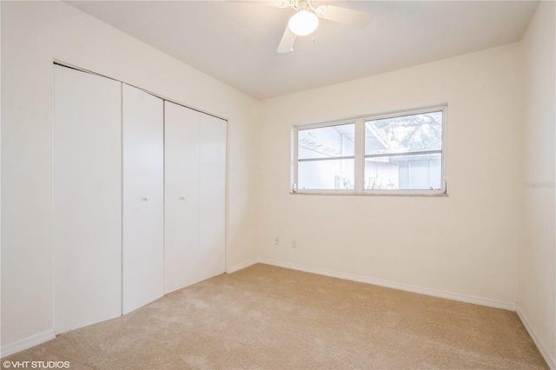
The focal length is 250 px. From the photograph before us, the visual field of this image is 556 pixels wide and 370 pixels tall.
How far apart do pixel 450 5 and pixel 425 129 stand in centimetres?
126

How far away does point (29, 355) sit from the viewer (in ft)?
5.34

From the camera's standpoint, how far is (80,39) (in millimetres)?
1969

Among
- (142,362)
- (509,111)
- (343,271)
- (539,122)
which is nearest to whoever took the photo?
(142,362)

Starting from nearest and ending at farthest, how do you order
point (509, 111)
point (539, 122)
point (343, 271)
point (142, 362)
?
1. point (142, 362)
2. point (539, 122)
3. point (509, 111)
4. point (343, 271)

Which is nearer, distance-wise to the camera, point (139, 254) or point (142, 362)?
point (142, 362)

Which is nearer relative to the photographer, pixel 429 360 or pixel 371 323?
pixel 429 360

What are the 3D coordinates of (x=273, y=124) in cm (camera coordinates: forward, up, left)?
(383, 92, 7)

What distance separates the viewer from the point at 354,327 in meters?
2.01

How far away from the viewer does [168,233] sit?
106 inches

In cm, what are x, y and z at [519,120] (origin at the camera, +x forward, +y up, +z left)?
(230, 60, -222)

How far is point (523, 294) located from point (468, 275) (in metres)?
0.41

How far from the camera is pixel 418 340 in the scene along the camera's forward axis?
184 cm

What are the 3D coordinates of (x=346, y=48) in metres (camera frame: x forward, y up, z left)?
(2.44, 1.33, -0.66)

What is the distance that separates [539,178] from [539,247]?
51 centimetres

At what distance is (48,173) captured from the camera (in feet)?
5.93

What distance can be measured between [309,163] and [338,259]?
1374 mm

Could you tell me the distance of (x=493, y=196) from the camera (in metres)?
2.41

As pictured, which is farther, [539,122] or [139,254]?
[139,254]

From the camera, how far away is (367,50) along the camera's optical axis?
248 centimetres

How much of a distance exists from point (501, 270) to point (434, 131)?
1509 millimetres

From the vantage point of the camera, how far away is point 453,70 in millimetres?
2586

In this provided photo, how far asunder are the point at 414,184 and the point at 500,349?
1.60 metres
